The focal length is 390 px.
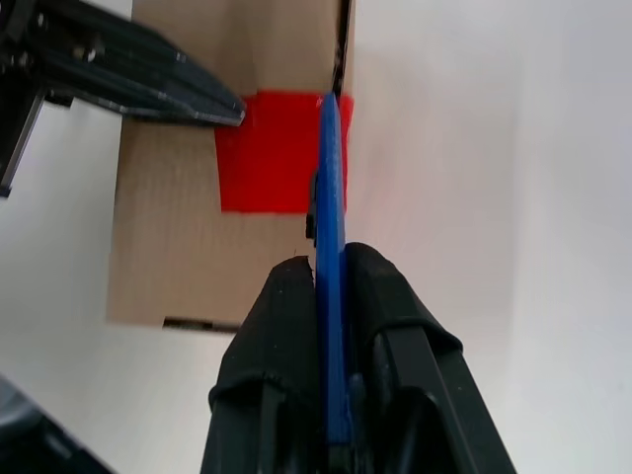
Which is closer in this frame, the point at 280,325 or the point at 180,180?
the point at 280,325

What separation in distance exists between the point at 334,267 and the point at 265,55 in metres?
0.097

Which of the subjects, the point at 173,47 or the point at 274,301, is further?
the point at 173,47

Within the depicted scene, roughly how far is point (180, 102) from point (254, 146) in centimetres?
2.9

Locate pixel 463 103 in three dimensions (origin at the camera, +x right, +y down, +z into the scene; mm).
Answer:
(85, -75, 218)

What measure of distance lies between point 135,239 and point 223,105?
56 mm

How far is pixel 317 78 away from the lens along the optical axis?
137 millimetres

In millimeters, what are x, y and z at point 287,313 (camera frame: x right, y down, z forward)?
(-4, 13, 67)

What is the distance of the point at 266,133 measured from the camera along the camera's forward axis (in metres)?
0.140

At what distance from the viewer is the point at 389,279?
7.3cm

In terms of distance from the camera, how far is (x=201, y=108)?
0.417ft

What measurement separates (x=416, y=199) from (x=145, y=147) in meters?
0.142

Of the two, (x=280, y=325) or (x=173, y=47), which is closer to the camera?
(x=280, y=325)

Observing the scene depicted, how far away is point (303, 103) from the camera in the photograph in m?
0.138

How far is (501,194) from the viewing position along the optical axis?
8.34 inches

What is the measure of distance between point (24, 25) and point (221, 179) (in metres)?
0.072

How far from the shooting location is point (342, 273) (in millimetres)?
79

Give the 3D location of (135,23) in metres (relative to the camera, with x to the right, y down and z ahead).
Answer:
(-0.058, -0.070, 0.126)

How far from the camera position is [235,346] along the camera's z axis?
65mm

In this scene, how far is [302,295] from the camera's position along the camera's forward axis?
7.1cm
